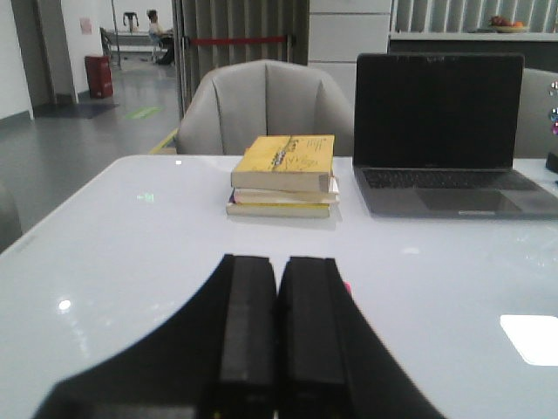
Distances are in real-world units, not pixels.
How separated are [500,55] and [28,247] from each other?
821mm

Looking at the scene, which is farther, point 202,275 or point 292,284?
point 202,275

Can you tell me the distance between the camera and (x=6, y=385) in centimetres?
33.9

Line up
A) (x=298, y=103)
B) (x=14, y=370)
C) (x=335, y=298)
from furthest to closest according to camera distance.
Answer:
(x=298, y=103), (x=14, y=370), (x=335, y=298)

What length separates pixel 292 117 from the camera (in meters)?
1.18

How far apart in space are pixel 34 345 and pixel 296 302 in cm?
38.1

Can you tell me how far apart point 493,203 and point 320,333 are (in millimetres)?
659

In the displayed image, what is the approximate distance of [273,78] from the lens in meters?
1.18

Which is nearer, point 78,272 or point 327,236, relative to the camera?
point 78,272

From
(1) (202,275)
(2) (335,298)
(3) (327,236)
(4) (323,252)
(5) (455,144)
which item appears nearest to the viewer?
(2) (335,298)

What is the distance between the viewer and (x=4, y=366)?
358 mm

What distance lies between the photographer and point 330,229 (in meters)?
0.60

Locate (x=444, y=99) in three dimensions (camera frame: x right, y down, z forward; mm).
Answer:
(305, -168, 797)

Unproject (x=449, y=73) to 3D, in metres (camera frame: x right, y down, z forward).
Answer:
(0.310, -0.212, 0.788)

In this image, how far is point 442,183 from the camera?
73.8 centimetres

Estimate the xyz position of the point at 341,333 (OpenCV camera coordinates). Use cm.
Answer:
(1.2, 2.8, 8.3)

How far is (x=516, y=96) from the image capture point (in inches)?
31.22

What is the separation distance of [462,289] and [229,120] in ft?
2.69

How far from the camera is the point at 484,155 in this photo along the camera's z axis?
2.675 ft

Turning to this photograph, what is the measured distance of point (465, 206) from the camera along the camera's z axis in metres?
0.65

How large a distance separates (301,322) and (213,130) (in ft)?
3.50

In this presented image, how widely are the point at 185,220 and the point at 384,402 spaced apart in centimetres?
57.6

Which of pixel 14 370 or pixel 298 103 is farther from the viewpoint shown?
pixel 298 103
